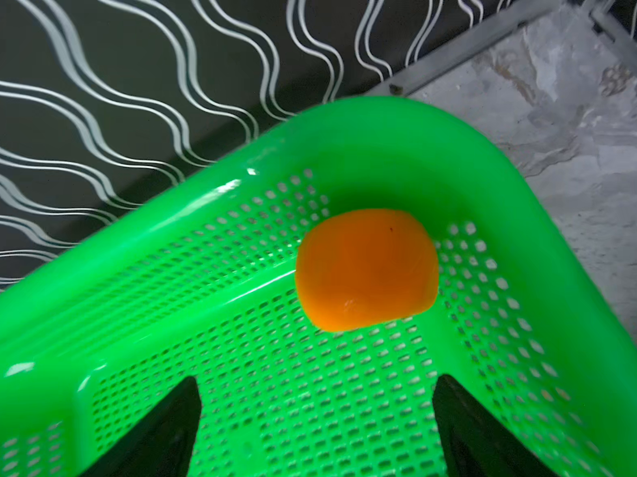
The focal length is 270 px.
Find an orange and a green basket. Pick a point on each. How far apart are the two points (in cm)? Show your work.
Orange: at (368, 266), depth ≈ 11.7 cm
Green basket: at (167, 301), depth ≈ 19.0 cm
Difference across the image ≈ 13.0 cm
Depth difference = 19.0 - 11.7 = 7.3 cm
Total distance = √(difference across the image² + depth difference²) = √(13.0² + 7.3²) = 14.9 cm
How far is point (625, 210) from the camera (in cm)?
16.3
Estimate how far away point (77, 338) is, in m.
0.194
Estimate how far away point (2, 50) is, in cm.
14.2
